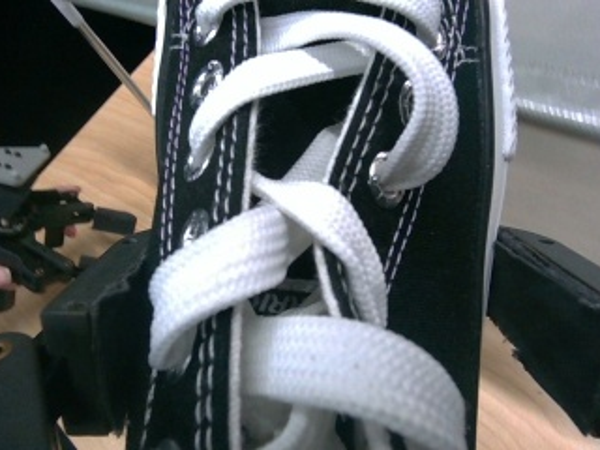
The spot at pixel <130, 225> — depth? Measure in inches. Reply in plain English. The z-distance from the camera to the spot at pixel <130, 225> is 16.3 inches.
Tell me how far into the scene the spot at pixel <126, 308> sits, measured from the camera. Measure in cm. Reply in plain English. Along the camera's viewing axis, the spot at pixel <126, 308> is 6.8 centimetres out.
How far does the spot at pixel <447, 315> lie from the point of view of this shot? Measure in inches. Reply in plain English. In this image, the depth of the spot at pixel <447, 315> is roughly 3.1 inches.
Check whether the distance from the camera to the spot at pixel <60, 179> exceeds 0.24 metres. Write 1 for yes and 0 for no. 1
